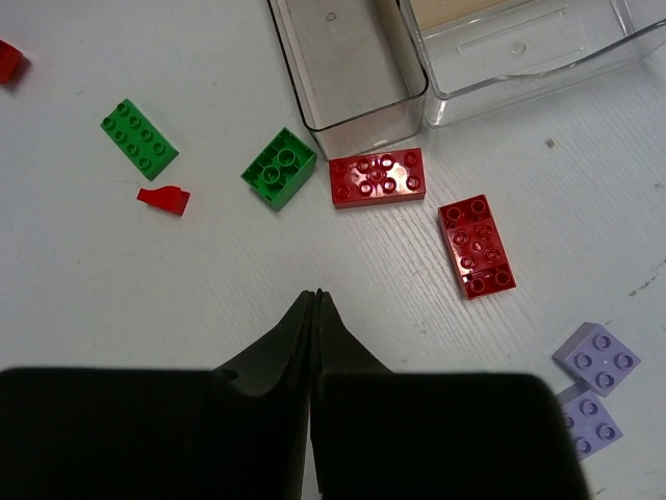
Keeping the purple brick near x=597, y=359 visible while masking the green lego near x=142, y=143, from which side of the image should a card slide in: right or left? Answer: Left
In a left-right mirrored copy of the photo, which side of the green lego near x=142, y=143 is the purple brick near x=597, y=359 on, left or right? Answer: Left
